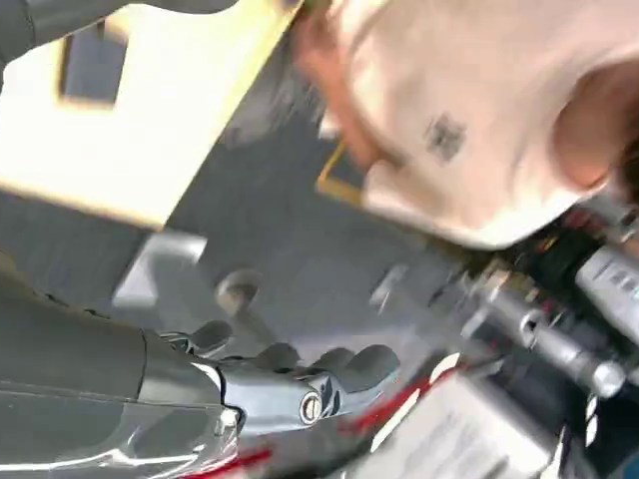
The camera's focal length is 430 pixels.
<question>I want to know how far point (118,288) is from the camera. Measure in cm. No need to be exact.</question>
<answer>Roughly 157 cm.</answer>
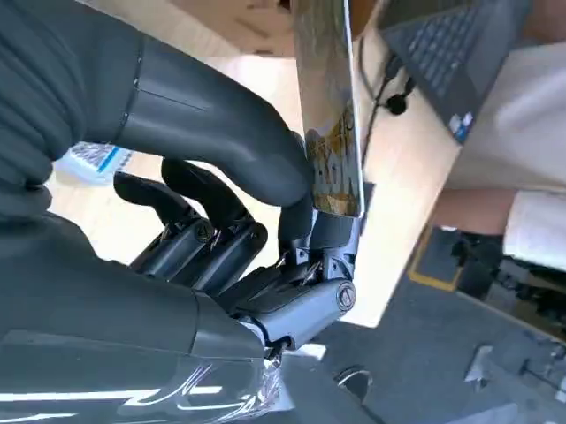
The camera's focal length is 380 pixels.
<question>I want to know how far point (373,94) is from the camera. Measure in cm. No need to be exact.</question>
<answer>Roughly 43 cm.</answer>
